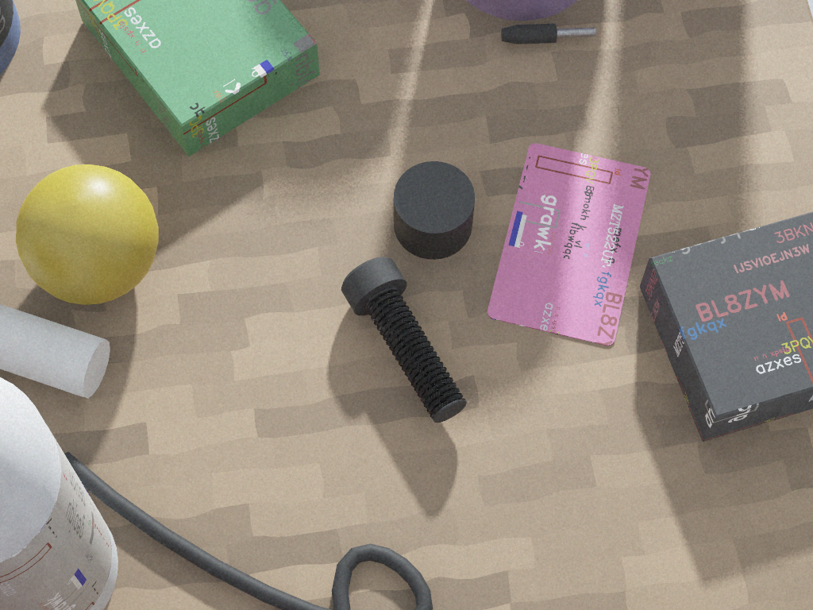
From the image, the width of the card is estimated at 2 inches.
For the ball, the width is 2 inches.
